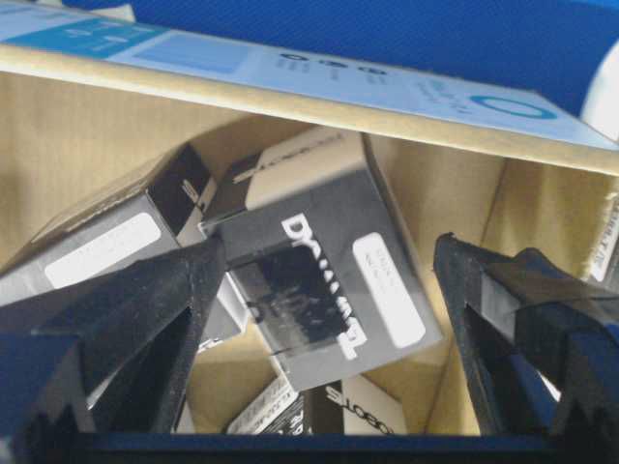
Operator: I wonder if the box @ (319, 266) is further away from the camera than the surface at (533, 20).
Robot: no
Operator: How far are the box @ (319, 266) and the surface at (42, 258) from each other? Tell me briefly.
Robot: roughly 0.078 meters
Operator: What depth does the camera see the surface at (568, 218) at? Answer in a sentence.
Robot: The camera is 0.163 meters from the surface at (568, 218).
Operator: Which is further into the scene, the surface at (40, 72) or the surface at (387, 310)? Answer in a sentence.
Robot: The surface at (387, 310) is the more distant one.
